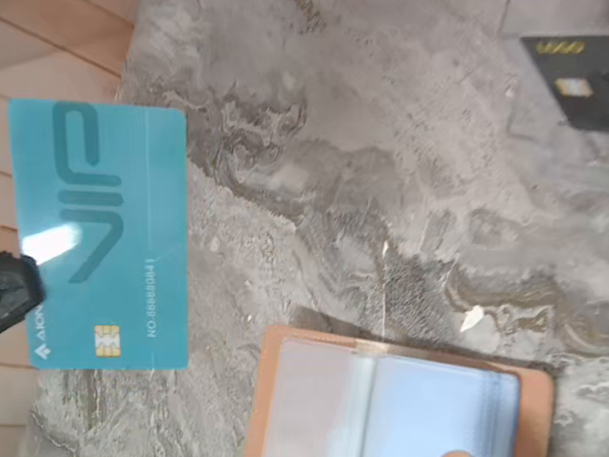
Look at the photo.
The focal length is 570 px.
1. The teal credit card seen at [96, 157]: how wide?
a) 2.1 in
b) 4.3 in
a
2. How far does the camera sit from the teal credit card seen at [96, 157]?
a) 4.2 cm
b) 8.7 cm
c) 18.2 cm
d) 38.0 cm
c
